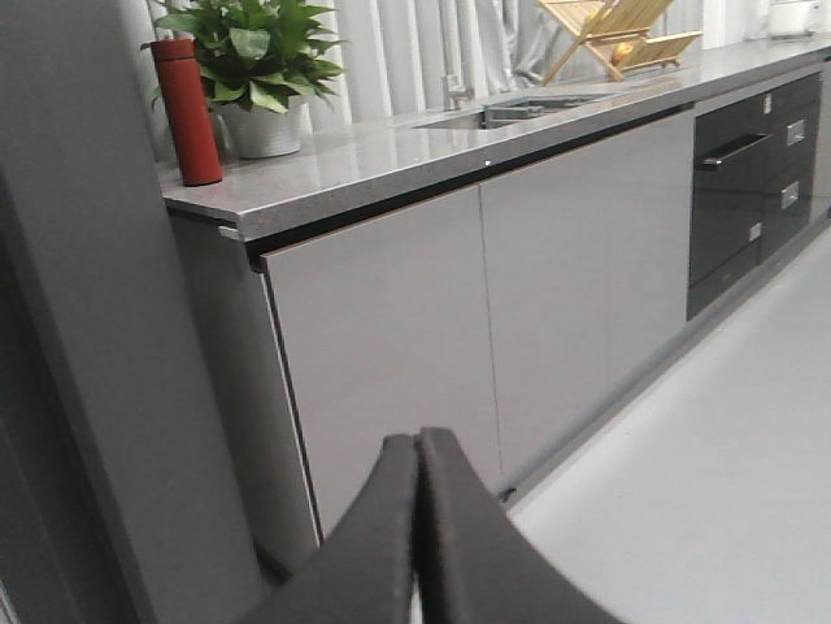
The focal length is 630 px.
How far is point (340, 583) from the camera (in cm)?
6.9
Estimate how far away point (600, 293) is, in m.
1.68
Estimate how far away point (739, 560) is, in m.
1.21
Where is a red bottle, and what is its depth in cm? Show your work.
Pixel: (186, 109)
Edges: (167, 116), (206, 107)
Span in pixels = sqrt((206 - 167)^2 + (116 - 107)^2) = 40 px
True span: about 6.6 cm
Depth = focal length * true span / span in pixels = 630 * 6.6 / 40 = 104.0 cm
